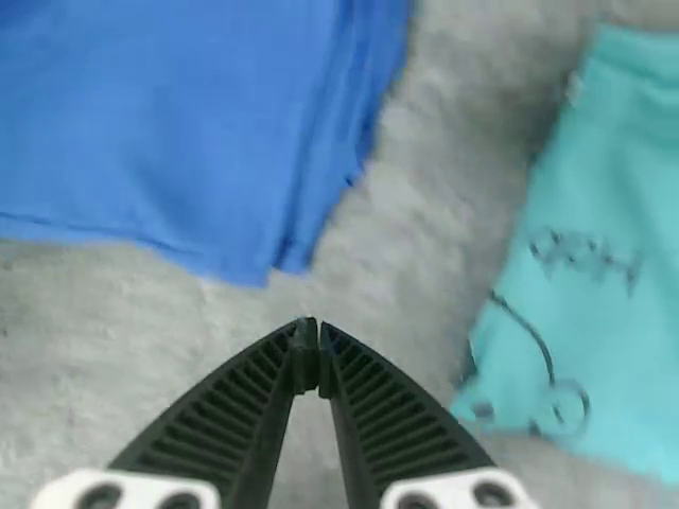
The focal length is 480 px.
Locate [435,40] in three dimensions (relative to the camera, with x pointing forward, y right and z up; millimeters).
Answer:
(208, 43, 90)

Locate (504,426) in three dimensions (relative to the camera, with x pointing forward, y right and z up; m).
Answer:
(0.222, 0.078, -0.081)

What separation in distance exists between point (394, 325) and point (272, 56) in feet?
0.45

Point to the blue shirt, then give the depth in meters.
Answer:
(181, 117), 0.216 meters

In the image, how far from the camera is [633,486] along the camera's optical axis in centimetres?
26.0

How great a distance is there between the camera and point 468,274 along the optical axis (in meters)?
0.23

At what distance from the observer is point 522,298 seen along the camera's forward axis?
206 mm

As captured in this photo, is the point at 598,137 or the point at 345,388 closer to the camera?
the point at 345,388

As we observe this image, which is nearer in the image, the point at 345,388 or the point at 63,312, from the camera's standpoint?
the point at 345,388

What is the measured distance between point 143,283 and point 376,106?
13.9 centimetres

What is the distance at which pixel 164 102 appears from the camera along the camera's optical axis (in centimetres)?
21.5

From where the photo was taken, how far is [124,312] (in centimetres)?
23.9

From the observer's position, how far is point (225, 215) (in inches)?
8.90

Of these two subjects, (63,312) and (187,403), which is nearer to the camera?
(187,403)

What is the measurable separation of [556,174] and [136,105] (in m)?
0.18

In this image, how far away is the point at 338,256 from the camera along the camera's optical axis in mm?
231

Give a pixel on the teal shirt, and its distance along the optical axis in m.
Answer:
(584, 276), 0.201 m

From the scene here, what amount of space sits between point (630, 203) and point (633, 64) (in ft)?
0.17

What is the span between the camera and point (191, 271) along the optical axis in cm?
23.4
